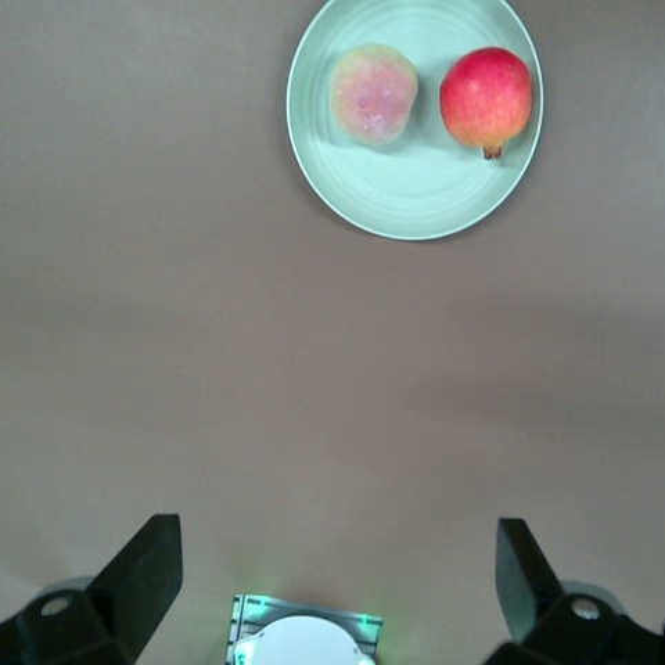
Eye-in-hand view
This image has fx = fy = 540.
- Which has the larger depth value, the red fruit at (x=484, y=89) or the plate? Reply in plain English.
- Probably the plate.
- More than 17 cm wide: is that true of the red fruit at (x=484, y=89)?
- No.
